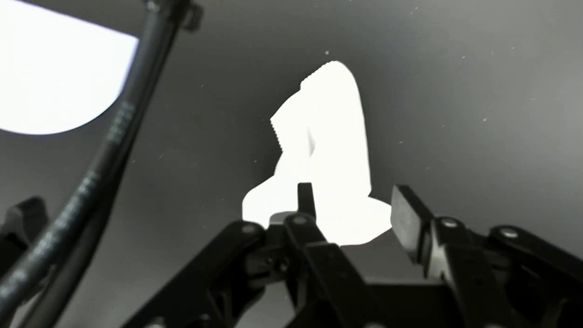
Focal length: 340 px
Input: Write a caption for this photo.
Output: A black robotic gripper reaches toward a crumpled white item on a dark surface.
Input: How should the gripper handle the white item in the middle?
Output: Pinch a raised fold gently and lift it slowly, since it looks soft and thin.
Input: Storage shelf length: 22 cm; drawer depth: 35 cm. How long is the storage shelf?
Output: 22 cm
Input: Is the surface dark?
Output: Yes, it's dark grey.
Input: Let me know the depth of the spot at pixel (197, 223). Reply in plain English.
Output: Somewhere near 14 in.
